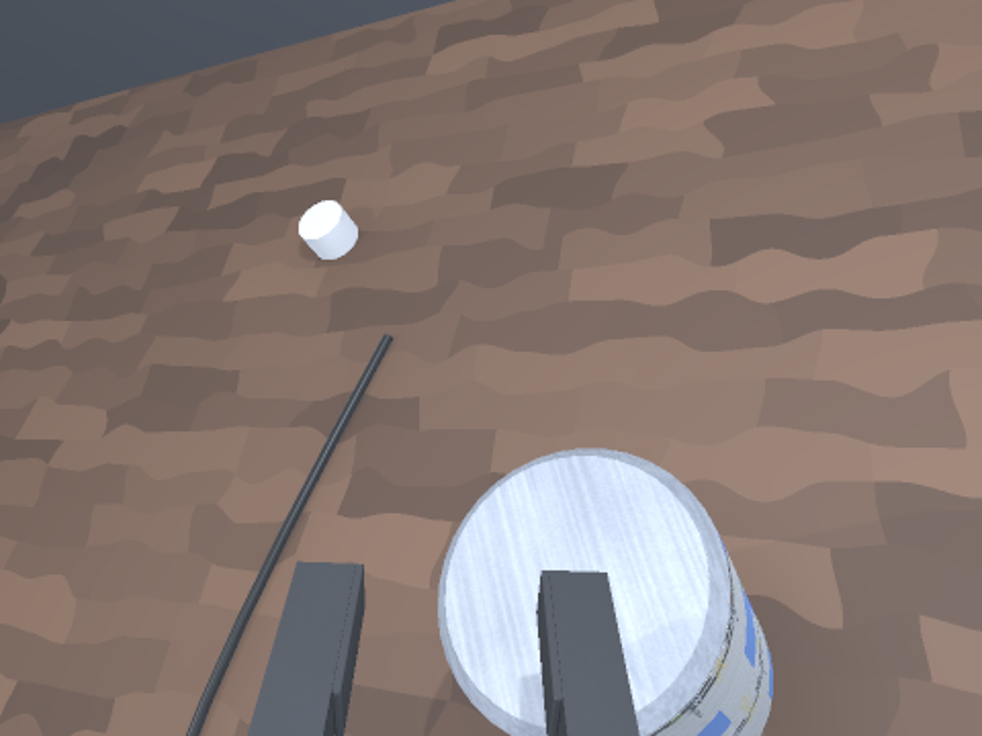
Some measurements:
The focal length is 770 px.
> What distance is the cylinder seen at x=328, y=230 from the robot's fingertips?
327 mm
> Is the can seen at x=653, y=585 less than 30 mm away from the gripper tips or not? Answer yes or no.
no
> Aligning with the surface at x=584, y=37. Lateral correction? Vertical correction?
right by 70 mm and up by 53 mm
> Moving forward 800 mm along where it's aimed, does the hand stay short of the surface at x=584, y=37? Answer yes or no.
no
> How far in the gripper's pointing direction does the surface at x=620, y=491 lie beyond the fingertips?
44 mm
